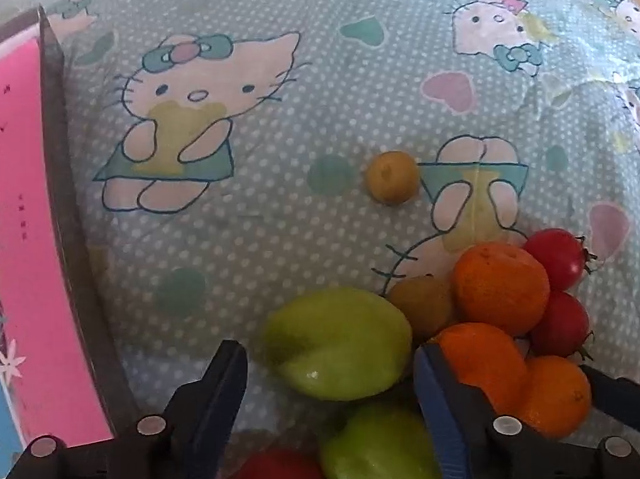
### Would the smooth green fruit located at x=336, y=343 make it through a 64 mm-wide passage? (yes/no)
Yes.

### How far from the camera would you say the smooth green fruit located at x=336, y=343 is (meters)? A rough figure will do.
0.12 m from the camera.

